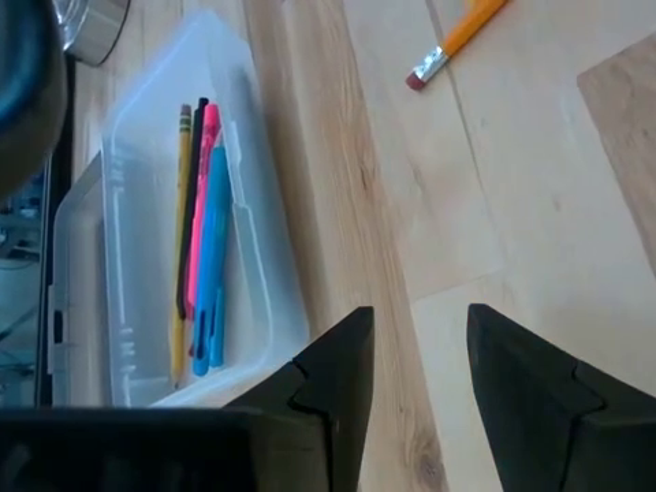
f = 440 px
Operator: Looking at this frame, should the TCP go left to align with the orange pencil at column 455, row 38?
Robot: No
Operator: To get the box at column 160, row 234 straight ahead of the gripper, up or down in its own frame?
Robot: down
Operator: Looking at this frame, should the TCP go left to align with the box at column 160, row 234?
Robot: Yes
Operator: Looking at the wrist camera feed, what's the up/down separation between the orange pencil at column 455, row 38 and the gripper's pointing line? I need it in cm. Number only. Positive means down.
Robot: -7.5
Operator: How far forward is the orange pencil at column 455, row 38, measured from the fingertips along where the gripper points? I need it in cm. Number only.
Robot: 10.2
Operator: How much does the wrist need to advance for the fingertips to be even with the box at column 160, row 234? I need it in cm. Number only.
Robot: 19.9
